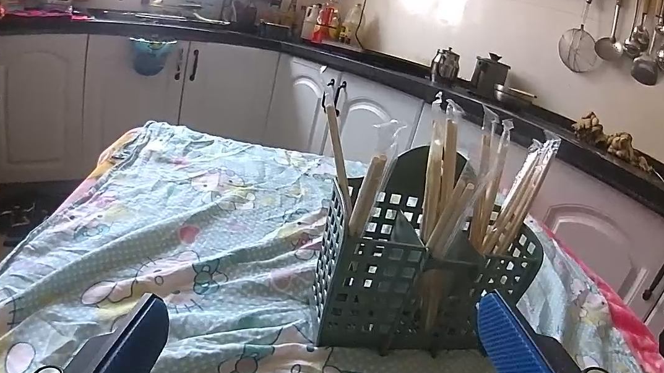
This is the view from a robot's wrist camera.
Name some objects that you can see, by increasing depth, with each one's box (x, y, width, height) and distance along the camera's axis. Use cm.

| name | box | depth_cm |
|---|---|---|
| green plastic utensil basket | [314, 147, 229, 205] | 27.1 |
| metal cooking pot | [469, 53, 41, 42] | 123.9 |
| metal cooking pot | [430, 47, 30, 38] | 129.7 |

